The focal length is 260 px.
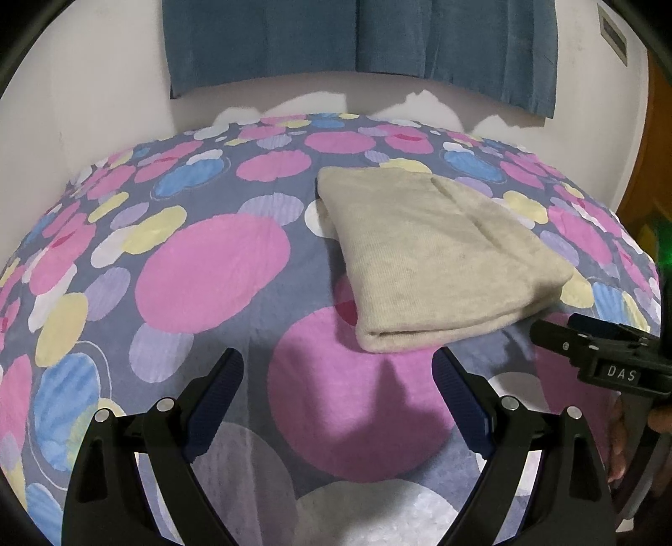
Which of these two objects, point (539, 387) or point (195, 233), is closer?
point (539, 387)

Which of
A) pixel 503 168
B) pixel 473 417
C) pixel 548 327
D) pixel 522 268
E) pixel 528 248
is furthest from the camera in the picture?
pixel 503 168

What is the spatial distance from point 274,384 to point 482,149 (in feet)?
2.472

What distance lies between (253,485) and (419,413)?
102 mm

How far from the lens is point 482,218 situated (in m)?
0.239

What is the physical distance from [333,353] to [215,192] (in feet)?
1.021

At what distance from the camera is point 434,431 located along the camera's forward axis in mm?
121

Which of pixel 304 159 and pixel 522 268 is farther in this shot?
pixel 304 159

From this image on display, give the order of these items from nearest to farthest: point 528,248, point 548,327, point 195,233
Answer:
point 548,327 < point 528,248 < point 195,233

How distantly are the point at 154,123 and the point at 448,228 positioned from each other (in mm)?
939

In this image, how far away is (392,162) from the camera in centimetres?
42.8

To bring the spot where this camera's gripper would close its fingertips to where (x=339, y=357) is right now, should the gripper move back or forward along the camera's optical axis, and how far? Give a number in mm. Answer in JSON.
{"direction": "forward", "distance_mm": 28}

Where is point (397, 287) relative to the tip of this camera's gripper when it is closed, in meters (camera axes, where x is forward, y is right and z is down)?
(0.019, 0.035, -0.030)

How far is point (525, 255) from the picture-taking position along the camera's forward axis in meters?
0.191

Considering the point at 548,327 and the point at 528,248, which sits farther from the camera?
the point at 528,248

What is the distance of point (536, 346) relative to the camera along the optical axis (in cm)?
15.9

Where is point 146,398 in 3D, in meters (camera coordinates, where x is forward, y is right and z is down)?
(0.124, -0.129, 0.080)

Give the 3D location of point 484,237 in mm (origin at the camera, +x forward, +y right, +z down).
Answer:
(207, 136, -39)

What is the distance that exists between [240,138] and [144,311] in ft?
1.655

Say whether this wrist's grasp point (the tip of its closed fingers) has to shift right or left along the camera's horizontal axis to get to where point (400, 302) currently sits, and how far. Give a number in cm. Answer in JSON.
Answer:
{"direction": "right", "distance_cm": 3.6}

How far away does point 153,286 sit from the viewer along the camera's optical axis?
0.201 m

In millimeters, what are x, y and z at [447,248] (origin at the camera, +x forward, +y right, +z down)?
(179, 82, -23)

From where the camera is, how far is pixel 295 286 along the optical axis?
20.6cm

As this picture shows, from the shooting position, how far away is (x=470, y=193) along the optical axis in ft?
0.978

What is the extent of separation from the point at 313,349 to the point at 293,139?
498 mm

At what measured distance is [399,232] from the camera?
0.183 metres

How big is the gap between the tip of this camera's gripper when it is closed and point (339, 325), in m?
0.047
